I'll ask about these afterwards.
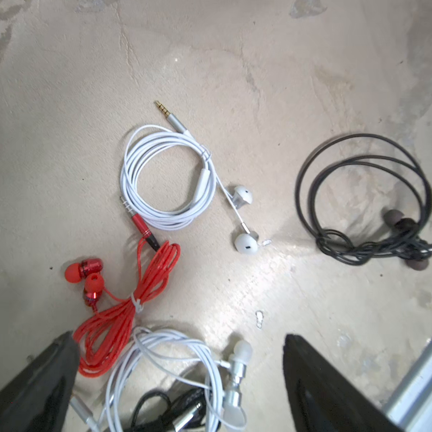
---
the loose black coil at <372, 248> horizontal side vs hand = Right.
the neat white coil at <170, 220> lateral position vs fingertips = Left: 9mm.
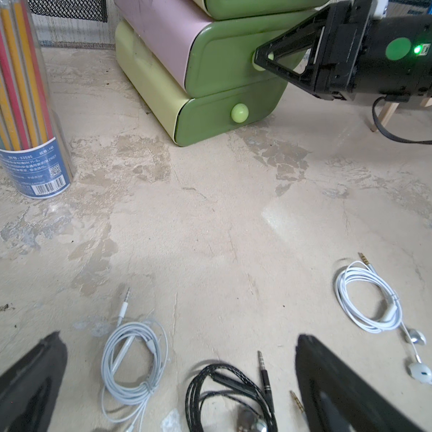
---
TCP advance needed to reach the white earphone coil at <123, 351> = 70mm.
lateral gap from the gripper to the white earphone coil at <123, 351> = Left: 50mm.
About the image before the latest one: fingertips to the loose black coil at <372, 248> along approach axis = 82mm.
